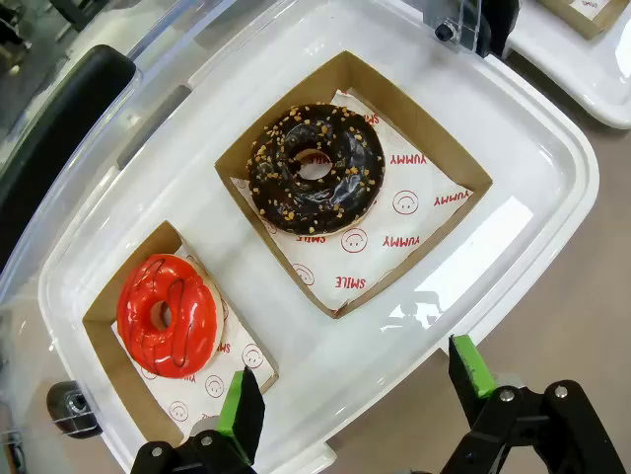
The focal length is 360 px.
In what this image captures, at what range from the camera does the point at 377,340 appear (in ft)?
0.73

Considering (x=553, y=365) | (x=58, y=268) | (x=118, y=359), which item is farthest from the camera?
(x=58, y=268)

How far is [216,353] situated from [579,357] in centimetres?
26.7

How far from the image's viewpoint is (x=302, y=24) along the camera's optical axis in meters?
0.26

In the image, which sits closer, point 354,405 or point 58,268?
point 354,405

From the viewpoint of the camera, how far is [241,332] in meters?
0.24

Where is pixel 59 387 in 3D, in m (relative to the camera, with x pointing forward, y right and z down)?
(0.243, -0.229, 0.130)

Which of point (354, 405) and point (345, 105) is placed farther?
point (345, 105)

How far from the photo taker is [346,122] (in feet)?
0.74

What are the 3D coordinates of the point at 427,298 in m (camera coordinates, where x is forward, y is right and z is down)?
(0.221, 0.072, 0.036)

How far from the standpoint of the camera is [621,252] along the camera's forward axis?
0.20m

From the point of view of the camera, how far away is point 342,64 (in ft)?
0.78

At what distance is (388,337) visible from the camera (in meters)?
0.22

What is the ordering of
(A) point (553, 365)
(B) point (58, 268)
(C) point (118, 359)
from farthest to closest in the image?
1. (B) point (58, 268)
2. (C) point (118, 359)
3. (A) point (553, 365)

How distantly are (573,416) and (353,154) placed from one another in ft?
0.62

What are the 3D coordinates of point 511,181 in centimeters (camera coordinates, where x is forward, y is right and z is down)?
(21.9, 13.5, -4.2)

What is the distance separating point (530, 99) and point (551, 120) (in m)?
0.02

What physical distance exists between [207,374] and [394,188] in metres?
0.19

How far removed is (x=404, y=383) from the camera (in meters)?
0.23

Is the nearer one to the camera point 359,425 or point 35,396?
point 359,425

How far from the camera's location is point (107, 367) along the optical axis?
248 mm

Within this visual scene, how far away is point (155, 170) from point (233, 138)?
0.07m

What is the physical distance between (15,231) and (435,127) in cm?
23.1
